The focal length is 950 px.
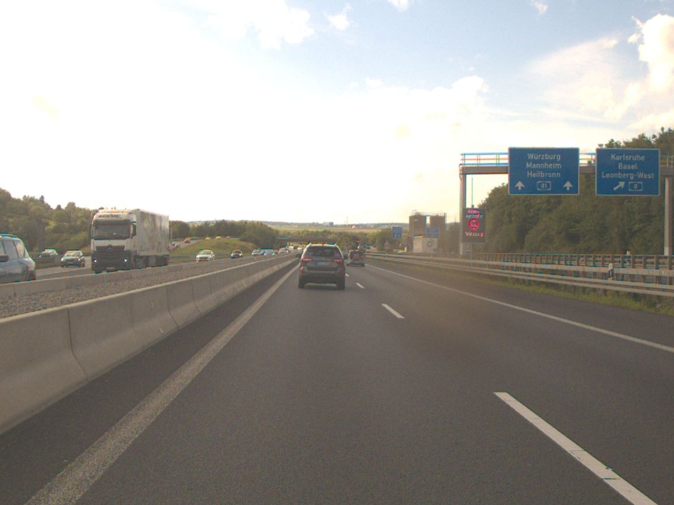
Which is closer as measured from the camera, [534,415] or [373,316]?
[534,415]

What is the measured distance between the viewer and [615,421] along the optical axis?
8.69m

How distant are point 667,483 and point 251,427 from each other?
3.49 meters

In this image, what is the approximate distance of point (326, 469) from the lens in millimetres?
6692

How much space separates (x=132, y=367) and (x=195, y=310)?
809cm

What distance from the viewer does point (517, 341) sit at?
16690 millimetres

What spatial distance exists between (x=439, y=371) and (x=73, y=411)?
16.3ft

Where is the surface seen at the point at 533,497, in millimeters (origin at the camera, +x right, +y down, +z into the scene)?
(1228, 1462, 5965)

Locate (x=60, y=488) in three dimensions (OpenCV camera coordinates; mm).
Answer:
(-1756, 1429, 6071)

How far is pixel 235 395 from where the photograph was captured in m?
10.0

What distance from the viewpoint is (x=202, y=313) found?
68.3ft

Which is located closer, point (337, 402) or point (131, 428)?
point (131, 428)

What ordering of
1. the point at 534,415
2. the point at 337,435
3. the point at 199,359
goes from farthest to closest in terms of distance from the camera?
the point at 199,359
the point at 534,415
the point at 337,435

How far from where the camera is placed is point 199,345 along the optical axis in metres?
14.9

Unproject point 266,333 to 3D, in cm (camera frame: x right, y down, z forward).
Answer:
(-127, 140, 1723)

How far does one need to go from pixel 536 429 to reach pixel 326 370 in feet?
14.1

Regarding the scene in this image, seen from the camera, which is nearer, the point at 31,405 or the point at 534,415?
the point at 31,405

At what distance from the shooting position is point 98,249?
59.8 metres

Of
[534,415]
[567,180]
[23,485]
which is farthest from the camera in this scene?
[567,180]

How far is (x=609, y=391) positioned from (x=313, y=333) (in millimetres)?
7698

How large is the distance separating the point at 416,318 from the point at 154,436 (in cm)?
1449

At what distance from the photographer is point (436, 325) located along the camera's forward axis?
1967 cm

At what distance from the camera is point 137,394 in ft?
32.4
